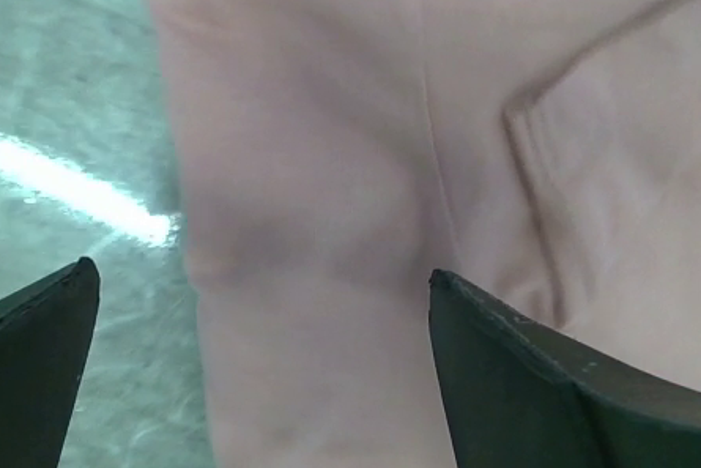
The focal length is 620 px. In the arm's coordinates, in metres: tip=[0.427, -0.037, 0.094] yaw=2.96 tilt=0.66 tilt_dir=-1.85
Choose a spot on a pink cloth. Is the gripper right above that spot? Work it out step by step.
Pink cloth: at (482, 52)
Going straight down, the gripper lands at: (255, 207)
Gap right in the picture: about 0.078 m
Gap up in the picture: about 0.056 m
Picture right, in the arm's axes = (cos(yaw), sin(yaw)) = (cos(2.96), sin(2.96)) = (-0.984, 0.181)
Picture up, in the arm's axes = (-sin(yaw), cos(yaw)) = (-0.181, -0.984)
Move = gap right * picture right + gap up * picture up = 0.078 * (-0.984, 0.181) + 0.056 * (-0.181, -0.984) = (-0.087, -0.041) m
Target = tip + move = (0.427, -0.037) + (-0.087, -0.041) = (0.340, -0.078) m
Length of the move = sqrt((-0.087)^2 + (-0.041)^2) = 0.096 m
Lined up (within 0.02 m)? 0.096 >= 0.02, so no
